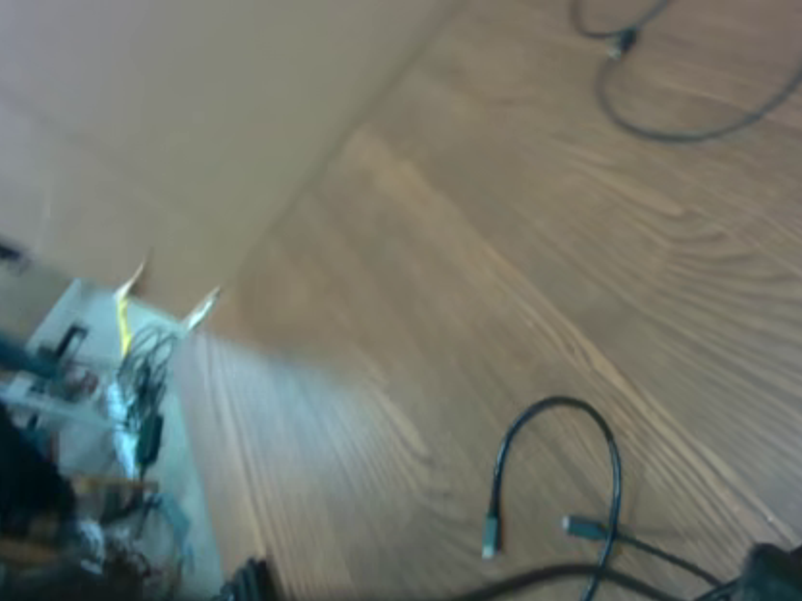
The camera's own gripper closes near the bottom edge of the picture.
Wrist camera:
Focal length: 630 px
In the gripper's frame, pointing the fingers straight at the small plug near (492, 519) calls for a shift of 0.03 m to the right and 0.24 m down.
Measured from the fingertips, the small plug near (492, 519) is 0.39 m away.
